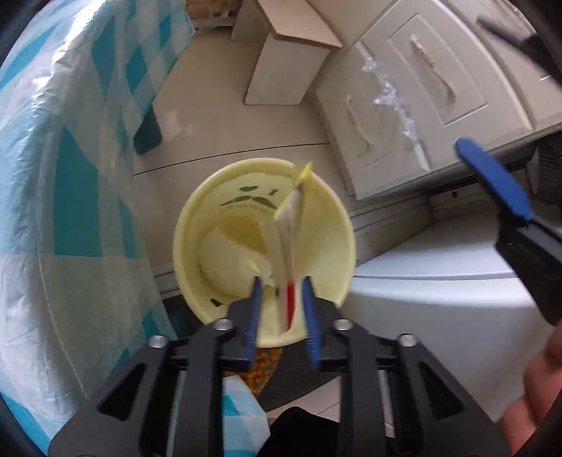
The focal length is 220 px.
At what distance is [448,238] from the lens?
17.34 inches

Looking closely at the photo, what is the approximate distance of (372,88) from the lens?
1.127ft

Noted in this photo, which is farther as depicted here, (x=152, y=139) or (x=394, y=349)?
(x=152, y=139)

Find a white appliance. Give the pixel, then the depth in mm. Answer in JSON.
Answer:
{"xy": [438, 281], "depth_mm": 243}

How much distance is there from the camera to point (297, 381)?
0.44 meters

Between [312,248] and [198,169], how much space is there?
1.029 feet

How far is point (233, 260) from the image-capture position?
0.39m

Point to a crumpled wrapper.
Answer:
(287, 225)

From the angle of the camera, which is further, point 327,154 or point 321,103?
point 327,154

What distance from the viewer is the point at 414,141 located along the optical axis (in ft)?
1.01

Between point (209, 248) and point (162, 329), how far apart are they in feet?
0.62

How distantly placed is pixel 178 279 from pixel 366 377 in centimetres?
18.4

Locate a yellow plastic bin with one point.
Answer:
(210, 197)

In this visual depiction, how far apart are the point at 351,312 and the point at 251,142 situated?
45.9 centimetres

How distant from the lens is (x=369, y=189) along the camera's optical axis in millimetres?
454

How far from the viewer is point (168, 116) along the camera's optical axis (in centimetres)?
44.4

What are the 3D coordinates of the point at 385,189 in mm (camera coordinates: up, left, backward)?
(83, -225, -416)

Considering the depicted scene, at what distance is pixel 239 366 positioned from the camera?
64 mm

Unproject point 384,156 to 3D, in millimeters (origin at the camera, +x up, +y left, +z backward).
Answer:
(144, -212, -384)

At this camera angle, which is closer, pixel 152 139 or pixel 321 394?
pixel 152 139
